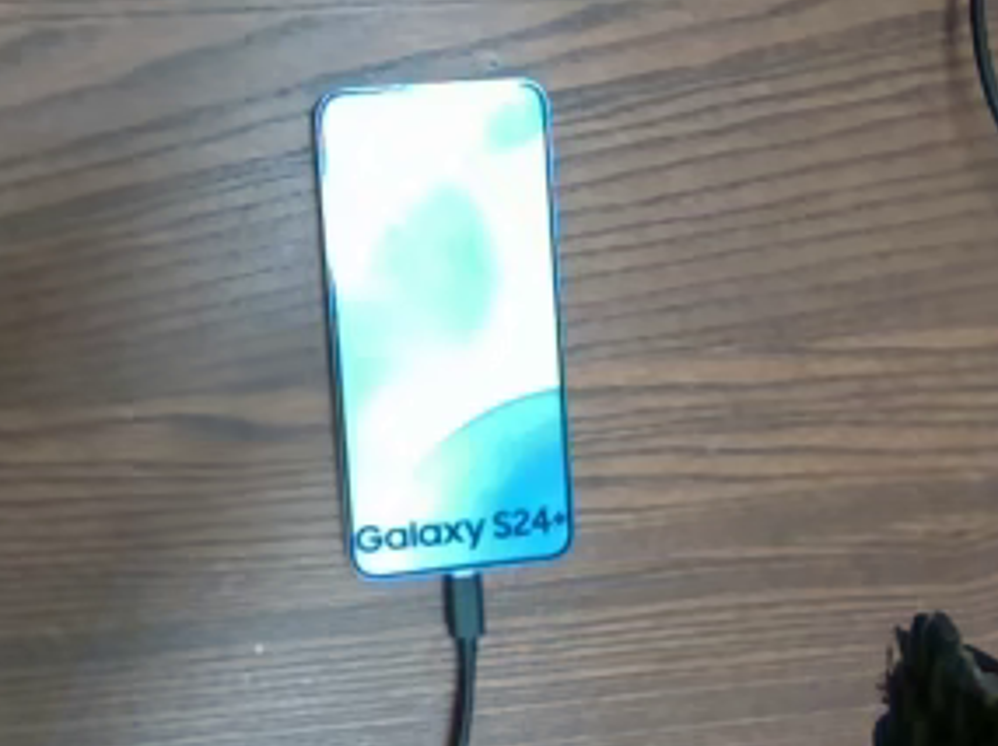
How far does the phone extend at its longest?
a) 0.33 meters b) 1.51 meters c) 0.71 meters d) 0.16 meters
d
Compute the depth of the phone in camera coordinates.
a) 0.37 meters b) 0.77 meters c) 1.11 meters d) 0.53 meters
a
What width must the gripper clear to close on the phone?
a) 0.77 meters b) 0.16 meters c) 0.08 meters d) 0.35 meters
c
